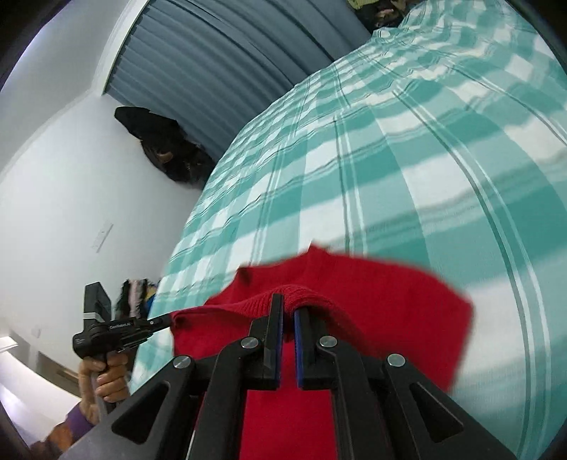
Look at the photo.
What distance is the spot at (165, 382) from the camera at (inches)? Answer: about 2.1 inches
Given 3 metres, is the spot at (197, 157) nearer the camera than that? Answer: yes
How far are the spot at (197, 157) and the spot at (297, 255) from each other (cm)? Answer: about 232.0 centimetres
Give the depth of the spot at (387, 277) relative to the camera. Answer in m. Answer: about 0.185 metres
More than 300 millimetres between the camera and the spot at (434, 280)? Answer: no
